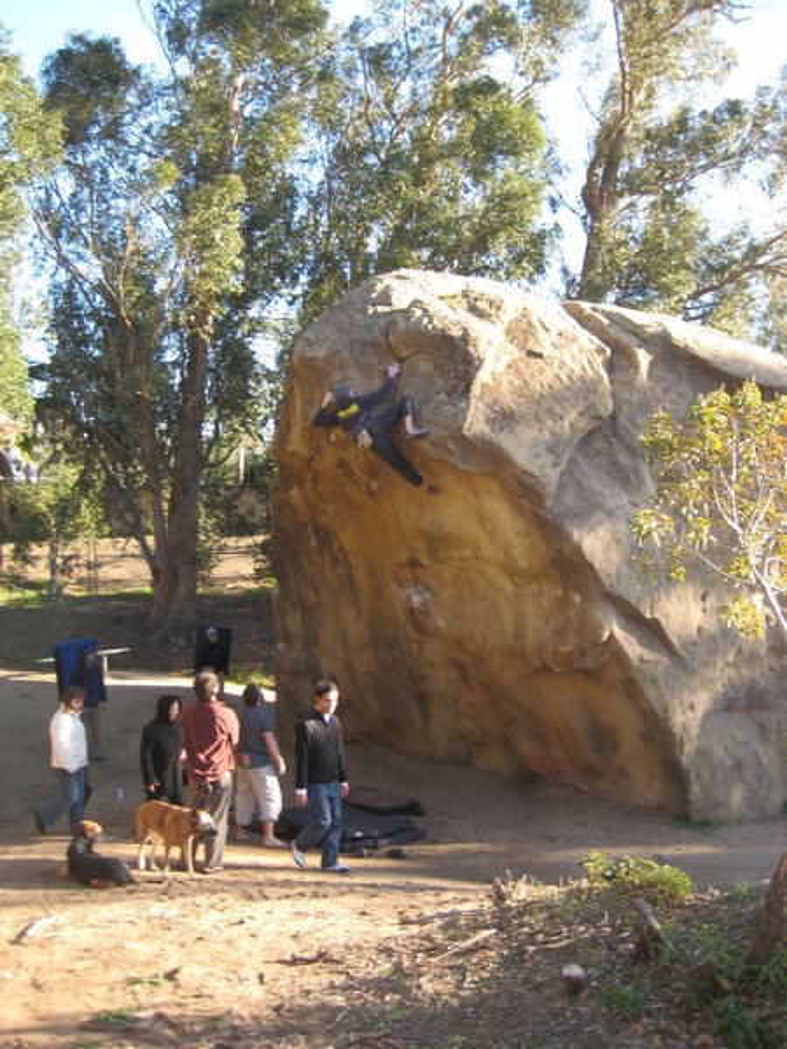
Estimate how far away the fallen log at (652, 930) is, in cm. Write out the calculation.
Edges: (634, 899), (658, 958)
Real span: about 31.6 cm
Span in pixels = sqrt((658 - 634)^2 + (958 - 899)^2) = 64 px
Focal length: about 1120 px
Depth = focal length * real span / span in pixels = 1120 * 31.6 / 64 = 553.0 cm
